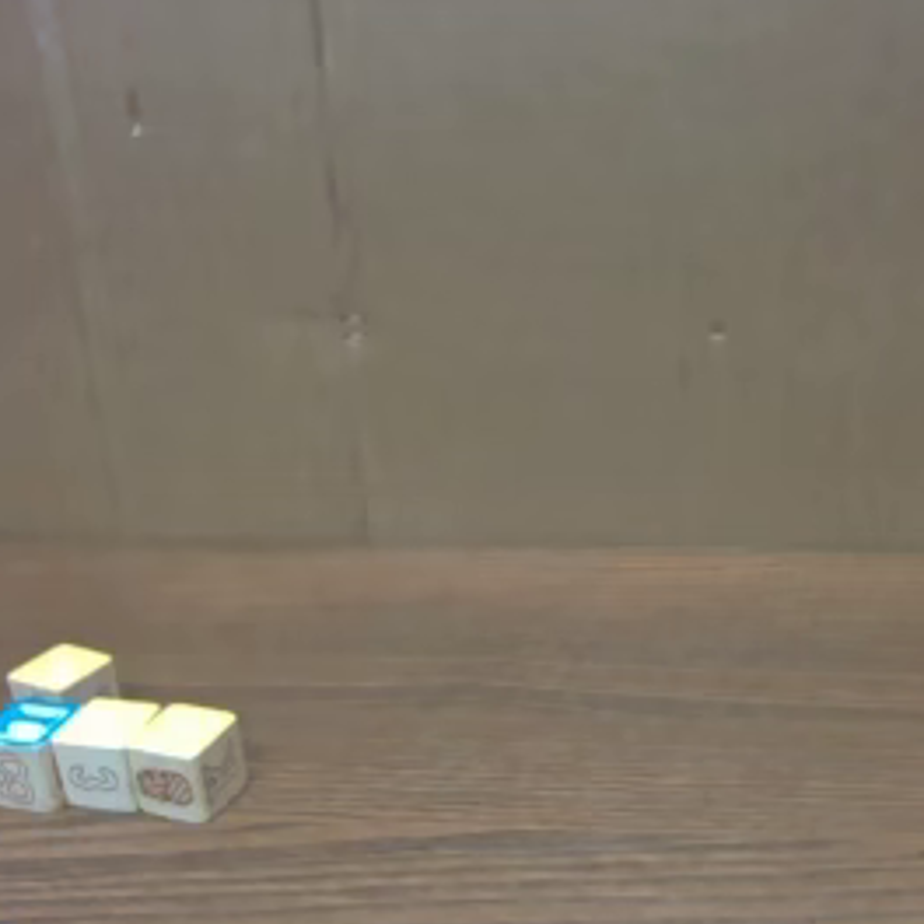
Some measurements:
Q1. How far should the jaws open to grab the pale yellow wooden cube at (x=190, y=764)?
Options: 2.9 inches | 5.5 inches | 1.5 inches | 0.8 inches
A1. 1.5 inches

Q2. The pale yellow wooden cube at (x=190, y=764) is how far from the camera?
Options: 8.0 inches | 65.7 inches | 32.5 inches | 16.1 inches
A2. 16.1 inches

